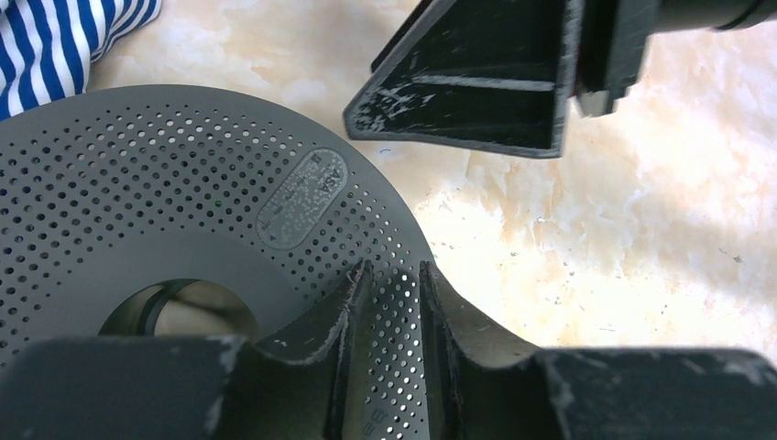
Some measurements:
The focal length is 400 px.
Lateral offset direction of the black round spool at <173, 182> relative to the TCP: left or right?
For the black round spool at <173, 182>, it's left.

Relative to my fingertips, how far to the side is the striped cloth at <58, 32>? I need it in centimetres.
Just about 14.6 cm left.

Determine the axial distance between the fingertips and the black round spool at <173, 182>. I need it in centimetres.
Roughly 2.0 cm ahead of the tips.

